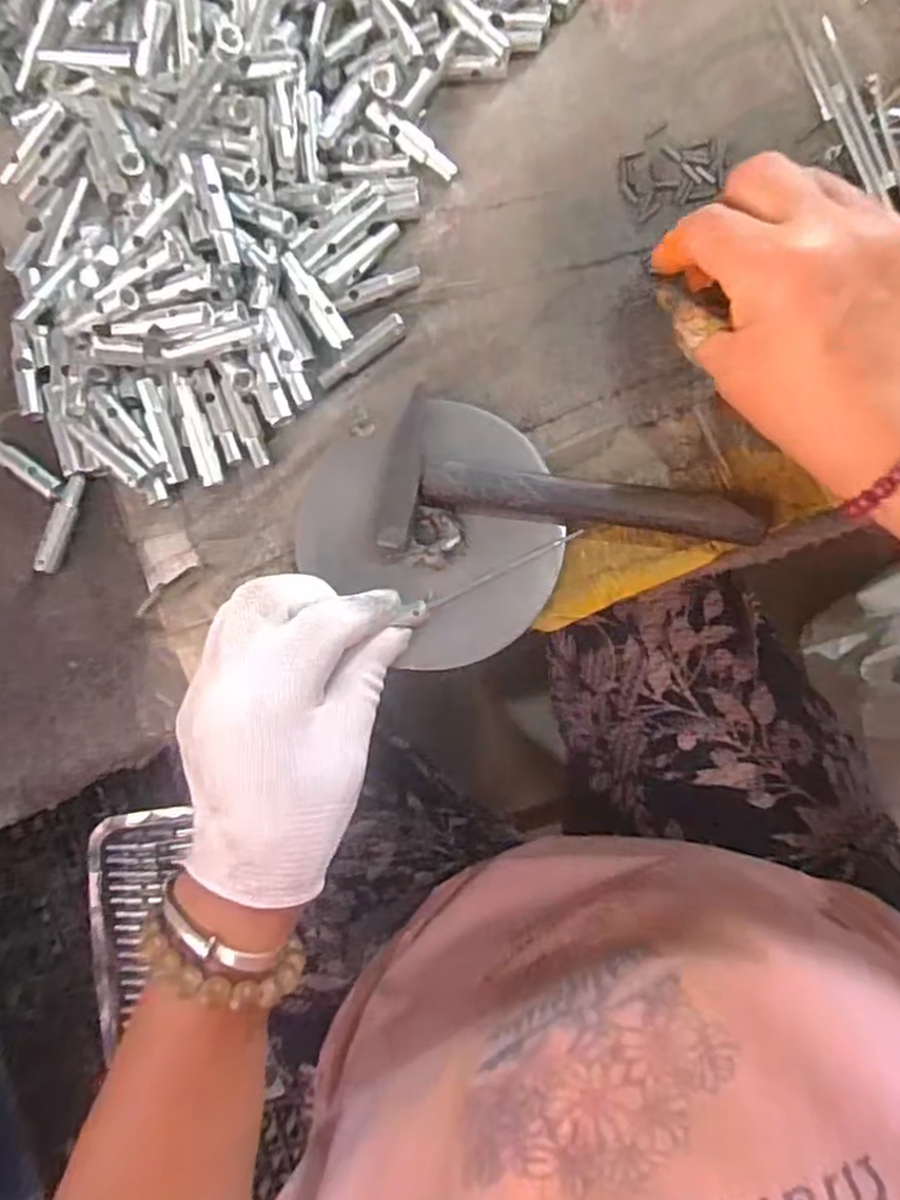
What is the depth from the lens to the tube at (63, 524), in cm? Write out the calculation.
Edge pixels: (79, 473), (44, 574)
Real span across the line of sight: about 5.4 cm
Span in the image = sqrt((79 - 44)^2 + (574 - 473)^2) = 107 px
Focal length: about 740 px
Depth = focal length * real span / span in the image = 740 * 5.4 / 107 = 37.3 cm
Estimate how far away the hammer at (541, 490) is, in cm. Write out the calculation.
Edge pixels: (400, 414), (760, 542)
Real span across the line of sight: about 17.8 cm
Span in the image = sqrt((760 - 400)^2 + (542 - 414)^2) = 382 px
Depth = focal length * real span / span in the image = 740 * 17.8 / 382 = 34.5 cm
